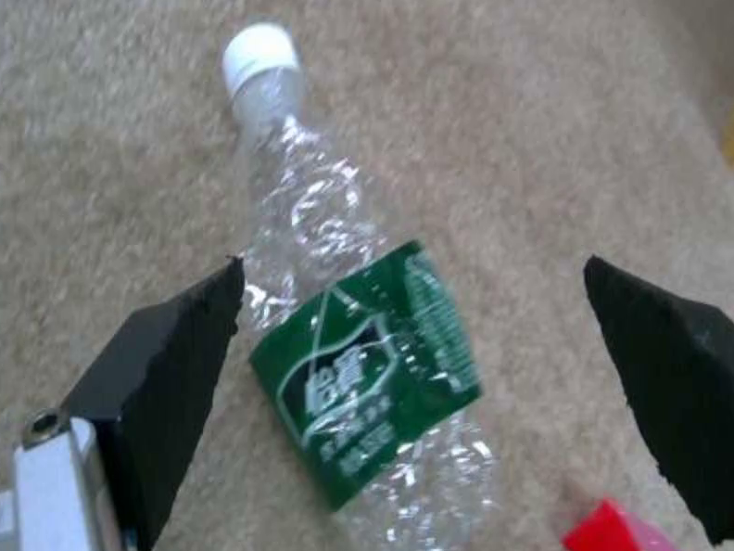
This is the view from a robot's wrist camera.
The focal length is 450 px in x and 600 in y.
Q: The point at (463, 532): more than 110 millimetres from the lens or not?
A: yes
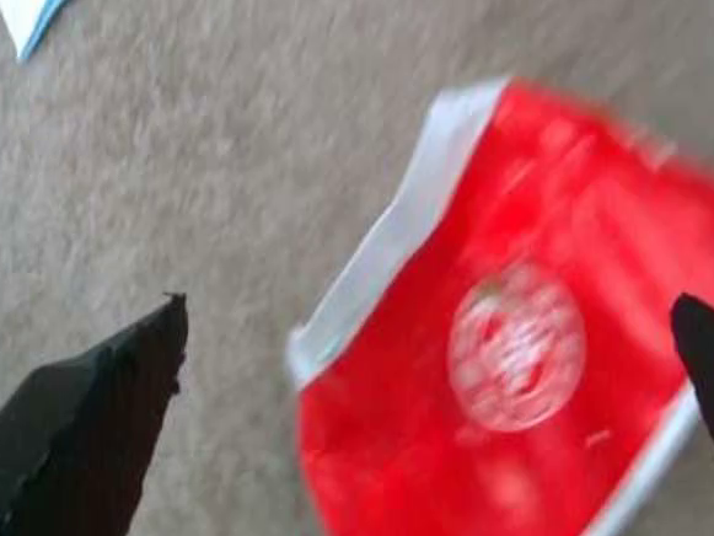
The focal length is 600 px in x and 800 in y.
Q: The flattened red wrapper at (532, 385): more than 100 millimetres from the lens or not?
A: yes
